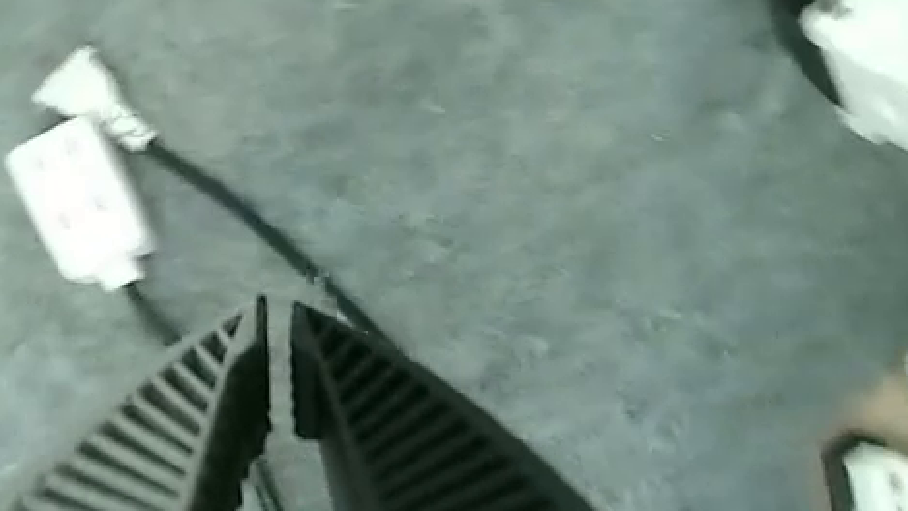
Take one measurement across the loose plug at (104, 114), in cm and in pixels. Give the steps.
Actual span ≈ 4.3 cm
Edge pixels: (56, 67), (140, 150)
Span in the image = sqrt((140 - 56)^2 + (150 - 67)^2) = 118 px
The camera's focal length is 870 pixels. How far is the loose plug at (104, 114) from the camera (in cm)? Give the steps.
Depth = focal length * actual span / span in the image = 870 * 4.3 / 118 = 31.7 cm
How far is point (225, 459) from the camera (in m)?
0.098
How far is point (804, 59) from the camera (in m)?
0.237
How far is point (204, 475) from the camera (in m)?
0.090
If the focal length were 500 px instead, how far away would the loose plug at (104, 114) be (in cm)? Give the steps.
Depth = focal length * actual span / span in the image = 500 * 4.3 / 118 = 18.2 cm
